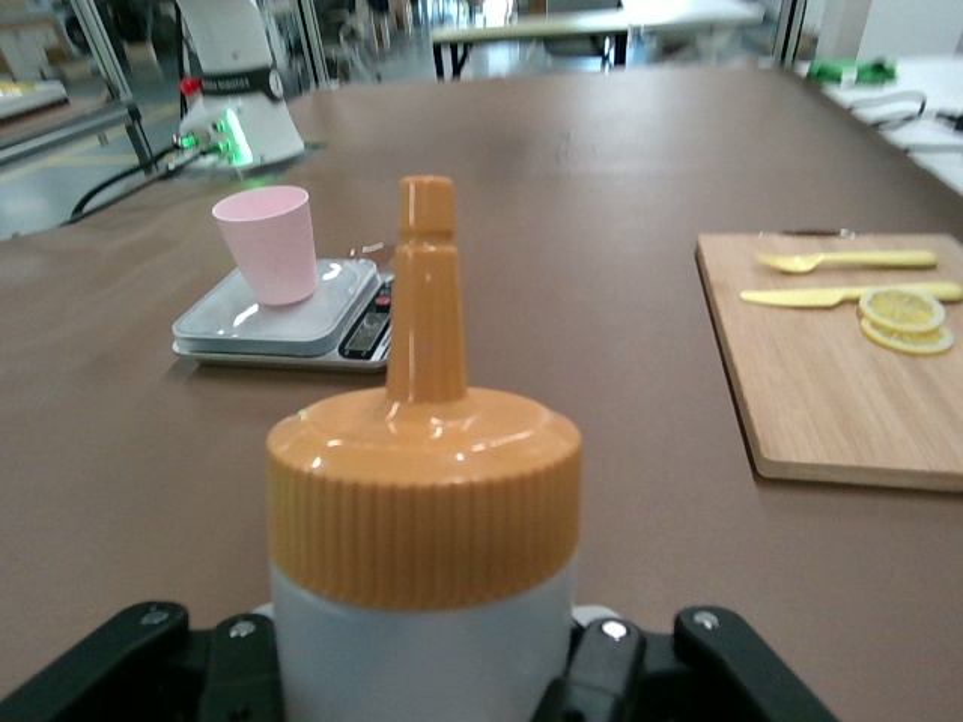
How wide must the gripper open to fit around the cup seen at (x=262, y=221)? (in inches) 2.6 in
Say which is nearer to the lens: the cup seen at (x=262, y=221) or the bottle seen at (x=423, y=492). the bottle
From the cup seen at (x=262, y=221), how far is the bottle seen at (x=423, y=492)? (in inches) 16.5 in
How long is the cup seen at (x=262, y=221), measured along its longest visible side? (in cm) 10.4 cm
